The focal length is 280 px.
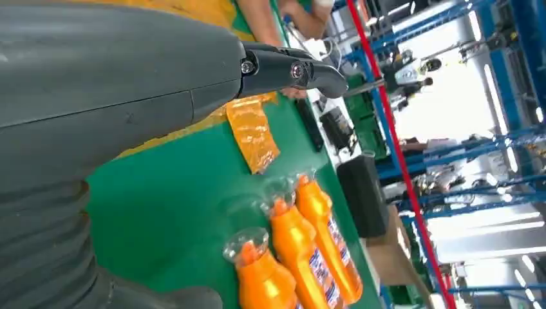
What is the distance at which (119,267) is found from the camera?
25.7cm

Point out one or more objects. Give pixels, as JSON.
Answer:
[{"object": "bottles", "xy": [263, 276]}]

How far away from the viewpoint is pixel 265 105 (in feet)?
2.048

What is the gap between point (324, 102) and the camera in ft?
3.263
